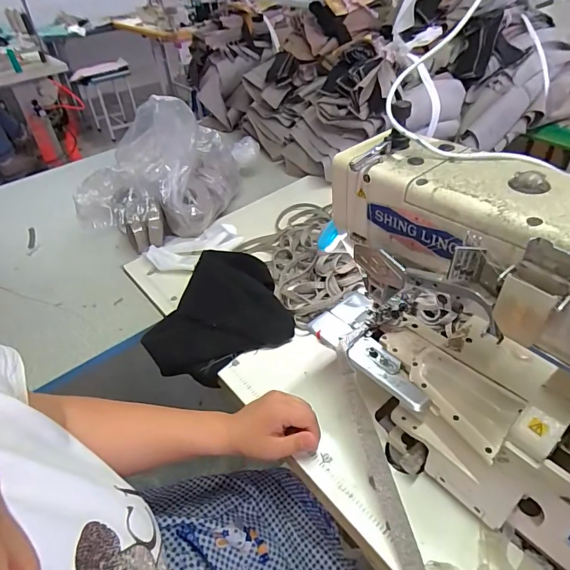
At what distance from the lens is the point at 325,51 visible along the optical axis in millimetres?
1006

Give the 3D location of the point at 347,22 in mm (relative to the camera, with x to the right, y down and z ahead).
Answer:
(160, -672, 1046)

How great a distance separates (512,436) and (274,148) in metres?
0.96

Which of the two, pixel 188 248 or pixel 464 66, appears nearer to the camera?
pixel 188 248

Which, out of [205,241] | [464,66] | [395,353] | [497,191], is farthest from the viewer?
[464,66]

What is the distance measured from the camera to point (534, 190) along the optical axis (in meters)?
0.29

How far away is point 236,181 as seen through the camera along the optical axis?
934 mm

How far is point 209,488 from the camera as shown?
67.7cm

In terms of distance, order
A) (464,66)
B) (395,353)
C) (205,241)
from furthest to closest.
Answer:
(464,66)
(205,241)
(395,353)

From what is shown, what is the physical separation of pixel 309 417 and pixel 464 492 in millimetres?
180

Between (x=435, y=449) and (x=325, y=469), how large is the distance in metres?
0.14

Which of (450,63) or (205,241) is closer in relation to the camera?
(205,241)

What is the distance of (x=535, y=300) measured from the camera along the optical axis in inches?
10.10

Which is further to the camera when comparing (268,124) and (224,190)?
(268,124)

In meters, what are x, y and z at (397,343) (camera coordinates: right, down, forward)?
(0.131, 0.068, 0.479)

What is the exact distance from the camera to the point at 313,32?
102.8 cm

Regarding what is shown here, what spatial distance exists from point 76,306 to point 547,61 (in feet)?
4.16

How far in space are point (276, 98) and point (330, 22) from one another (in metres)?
0.23

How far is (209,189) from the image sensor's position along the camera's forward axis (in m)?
0.86

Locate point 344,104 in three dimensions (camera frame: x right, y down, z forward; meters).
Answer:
(0.130, -0.396, 0.897)

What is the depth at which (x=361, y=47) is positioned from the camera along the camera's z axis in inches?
34.92

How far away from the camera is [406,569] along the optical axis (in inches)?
15.73

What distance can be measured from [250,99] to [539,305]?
106.3cm
